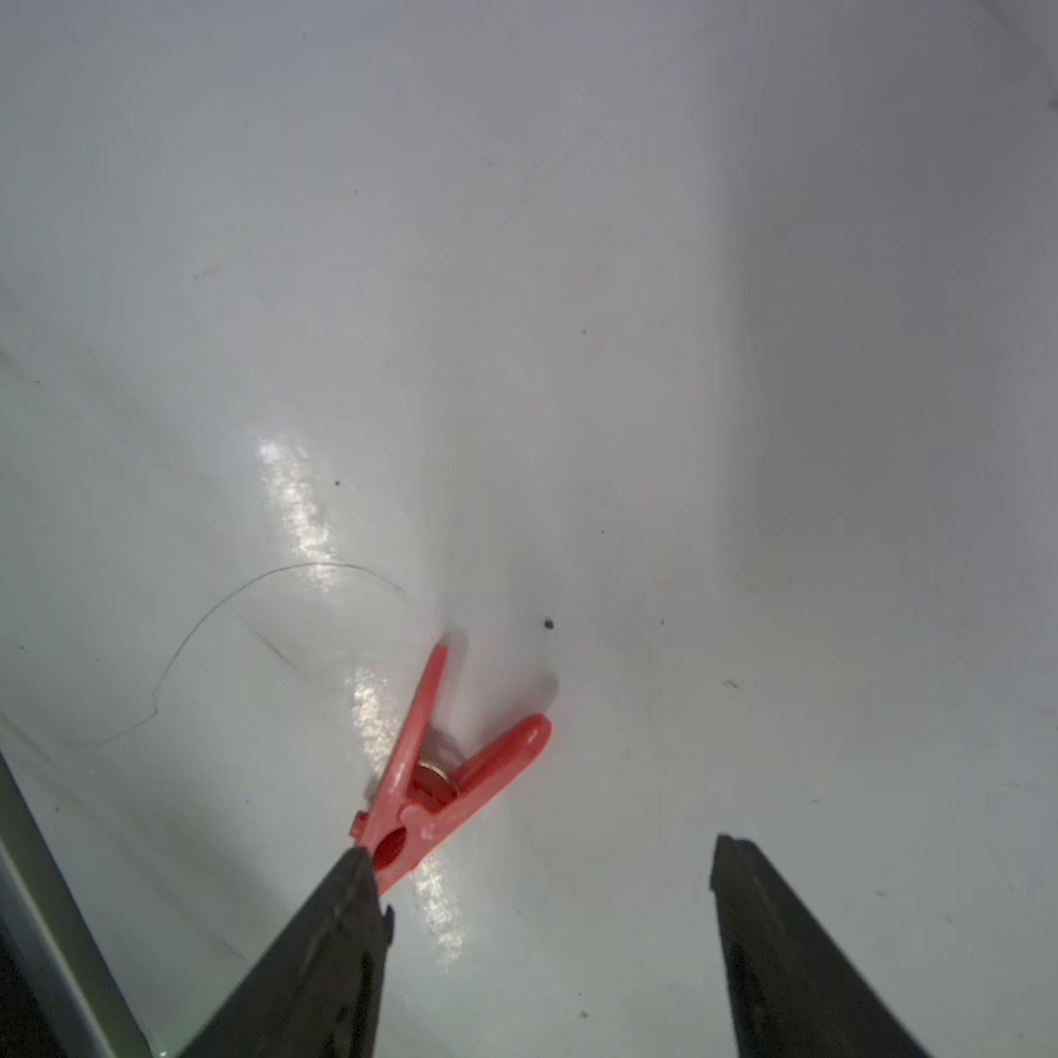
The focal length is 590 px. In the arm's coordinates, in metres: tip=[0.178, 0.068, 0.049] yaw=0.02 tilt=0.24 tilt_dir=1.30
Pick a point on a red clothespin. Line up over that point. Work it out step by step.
Red clothespin: at (420, 806)
Where the gripper would land: (514, 735)
Offset right in the image ≈ -0.020 m
Offset up in the image ≈ -0.012 m
Image right, in the arm's axes = (cos(yaw), sin(yaw)) = (cos(0.02), sin(0.02)) = (1.000, 0.020)
Image up, in the arm's axes = (-sin(yaw), cos(yaw)) = (-0.020, 1.000)
Move = offset right * image right + offset up * image up = -0.020 * (1.000, 0.020) + (-0.012) * (-0.020, 1.000) = (-0.020, -0.012) m
New position = tip + move = (0.178, 0.068) + (-0.020, -0.012) = (0.158, 0.056) m
Length of the move = sqrt((-0.020)^2 + (-0.012)^2) = 0.023 m
Lined up before moving (within 0.02 m)? 0.023 >= 0.02, so no
